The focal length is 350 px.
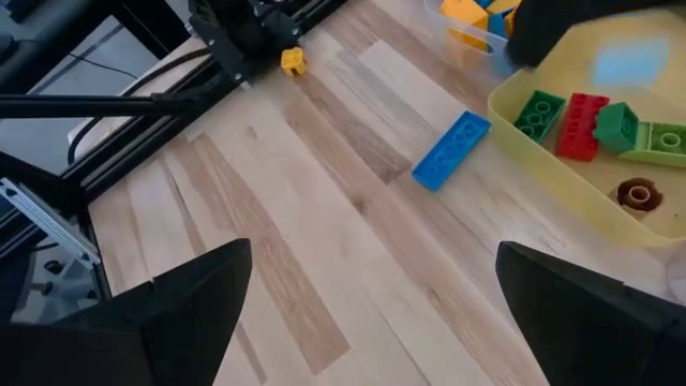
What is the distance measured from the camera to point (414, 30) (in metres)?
0.47

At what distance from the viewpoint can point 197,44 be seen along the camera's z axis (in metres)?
0.60

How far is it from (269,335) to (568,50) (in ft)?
1.49

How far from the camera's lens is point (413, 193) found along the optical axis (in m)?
0.39

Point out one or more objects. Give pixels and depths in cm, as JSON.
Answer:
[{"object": "green block", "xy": [535, 112], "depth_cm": 35.5}, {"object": "red block", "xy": [579, 123], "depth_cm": 33.5}]

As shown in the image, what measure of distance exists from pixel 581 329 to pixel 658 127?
34.5cm

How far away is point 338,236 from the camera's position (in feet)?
1.28

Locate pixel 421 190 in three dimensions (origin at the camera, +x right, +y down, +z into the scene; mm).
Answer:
(84, -5, 383)

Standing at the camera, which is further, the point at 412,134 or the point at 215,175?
the point at 215,175

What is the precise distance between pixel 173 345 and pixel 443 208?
33.1 centimetres

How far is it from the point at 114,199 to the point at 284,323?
343 millimetres

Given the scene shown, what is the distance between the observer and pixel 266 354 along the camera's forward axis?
0.36 meters

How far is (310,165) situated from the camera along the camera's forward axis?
1.441ft

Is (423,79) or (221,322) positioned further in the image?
(423,79)

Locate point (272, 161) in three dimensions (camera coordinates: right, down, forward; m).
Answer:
(-0.096, -0.045, 0.460)

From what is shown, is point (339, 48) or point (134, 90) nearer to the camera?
point (339, 48)

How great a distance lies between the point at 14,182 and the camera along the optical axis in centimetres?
44.5

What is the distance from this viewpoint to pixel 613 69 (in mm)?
369
